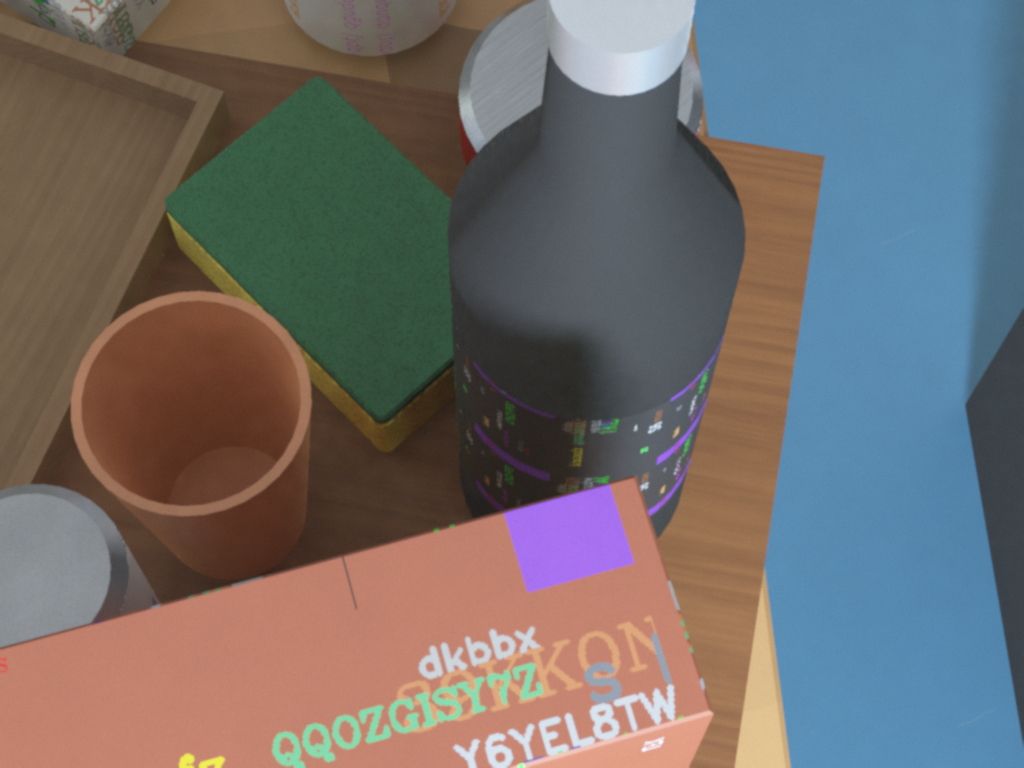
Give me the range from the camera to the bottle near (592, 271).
Somewhere near 48.8 cm.

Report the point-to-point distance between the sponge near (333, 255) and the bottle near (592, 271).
Roughly 21.6 cm.

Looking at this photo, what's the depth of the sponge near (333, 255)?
Depth: 68.9 cm.

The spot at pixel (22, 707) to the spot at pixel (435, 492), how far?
26.6 cm

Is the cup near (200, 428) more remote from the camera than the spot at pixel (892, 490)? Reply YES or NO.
NO

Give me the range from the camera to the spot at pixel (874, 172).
It's 161.6 cm away.

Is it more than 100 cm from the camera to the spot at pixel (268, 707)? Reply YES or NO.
NO

